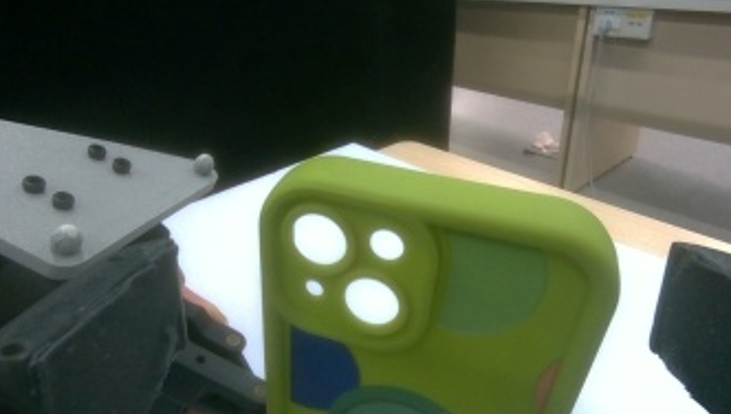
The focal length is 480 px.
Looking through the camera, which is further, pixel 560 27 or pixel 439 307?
pixel 560 27

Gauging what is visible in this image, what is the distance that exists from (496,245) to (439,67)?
4.657ft

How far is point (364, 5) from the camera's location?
144.8 cm

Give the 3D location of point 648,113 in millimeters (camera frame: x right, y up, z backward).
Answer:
(901, 298, -1513)

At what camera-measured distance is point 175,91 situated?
108.9 centimetres

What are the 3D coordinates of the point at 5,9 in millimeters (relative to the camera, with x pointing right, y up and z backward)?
(-613, 335, -830)

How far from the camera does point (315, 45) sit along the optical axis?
1.355 m

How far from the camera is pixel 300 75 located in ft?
4.408

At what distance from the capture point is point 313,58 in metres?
1.363

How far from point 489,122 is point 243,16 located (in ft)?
5.635

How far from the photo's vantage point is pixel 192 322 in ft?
0.554

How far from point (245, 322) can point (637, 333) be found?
0.876 feet

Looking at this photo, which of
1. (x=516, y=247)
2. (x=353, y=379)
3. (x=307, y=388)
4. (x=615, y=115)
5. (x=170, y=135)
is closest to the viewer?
(x=516, y=247)

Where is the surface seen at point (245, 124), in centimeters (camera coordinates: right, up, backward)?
(-31.1, 21.4, -125.4)

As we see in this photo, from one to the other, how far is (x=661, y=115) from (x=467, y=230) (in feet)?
5.587

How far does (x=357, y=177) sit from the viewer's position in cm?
8.2

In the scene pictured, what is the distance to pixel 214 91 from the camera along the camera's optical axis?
1161 millimetres

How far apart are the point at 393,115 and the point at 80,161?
1559 millimetres

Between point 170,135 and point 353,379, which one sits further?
point 170,135

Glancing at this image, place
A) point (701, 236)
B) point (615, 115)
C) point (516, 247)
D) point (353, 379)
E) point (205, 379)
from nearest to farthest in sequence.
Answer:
1. point (516, 247)
2. point (353, 379)
3. point (205, 379)
4. point (701, 236)
5. point (615, 115)

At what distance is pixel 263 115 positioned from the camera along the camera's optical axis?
1282mm

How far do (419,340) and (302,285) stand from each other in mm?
25

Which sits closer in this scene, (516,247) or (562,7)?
(516,247)
